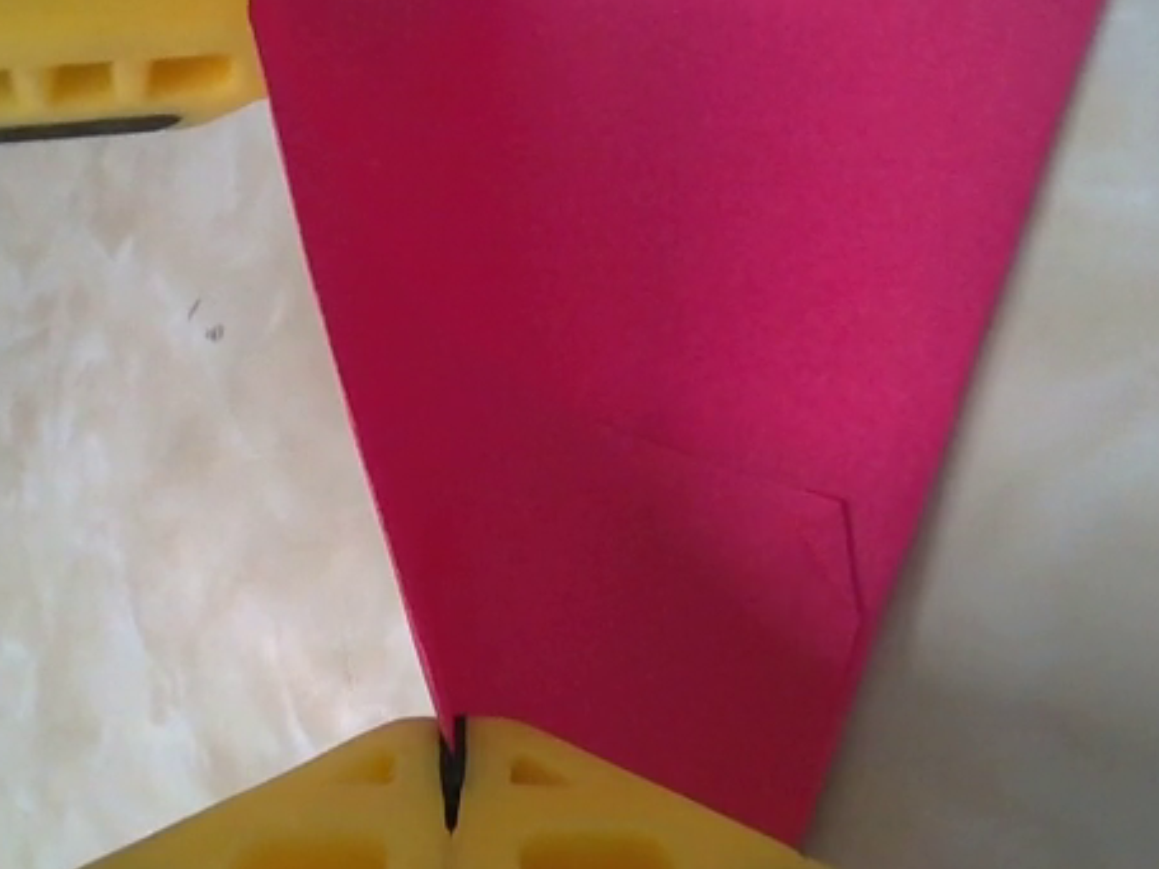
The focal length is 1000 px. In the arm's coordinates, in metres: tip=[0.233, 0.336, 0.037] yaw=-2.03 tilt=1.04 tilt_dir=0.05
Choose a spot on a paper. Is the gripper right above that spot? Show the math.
Paper: at (654, 235)
Spot straight below the gripper: (609, 781)
Offset right in the image ≈ 0.018 m
Offset up in the image ≈ 0.058 m
Image right, in the arm's axes = (cos(yaw), sin(yaw)) = (cos(-2.03), sin(-2.03)) = (-0.443, -0.896)
Image up, in the arm's axes = (-sin(yaw), cos(yaw)) = (0.896, -0.443)
Move = offset right · image right + offset up · image up = 0.018 · (-0.443, -0.896) + 0.058 · (0.896, -0.443) = (0.044, -0.042) m
Goal = tip + move = (0.233, 0.336) + (0.044, -0.042) = (0.277, 0.294) m
Distance to move = √(0.044² + (-0.042)²) = 0.061 m
Lined up (within 0.02 m)? 0.061 ≥ 0.02, so no
